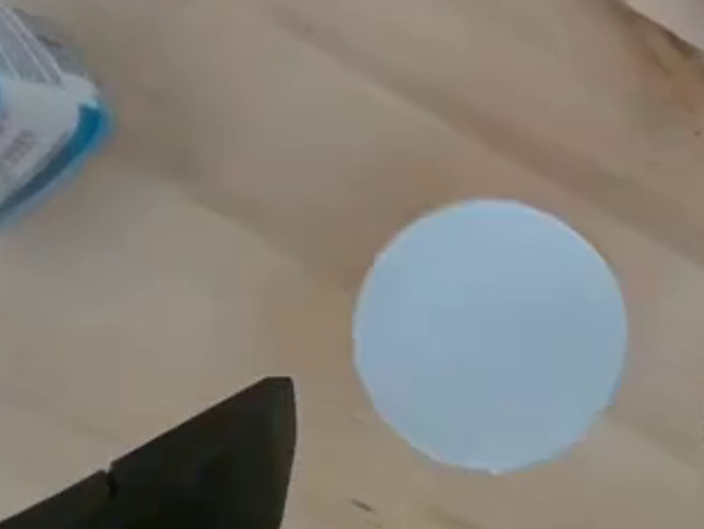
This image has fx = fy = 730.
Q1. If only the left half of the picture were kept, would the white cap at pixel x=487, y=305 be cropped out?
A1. Yes.

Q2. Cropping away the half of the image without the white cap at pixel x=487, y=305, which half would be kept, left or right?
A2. Right.

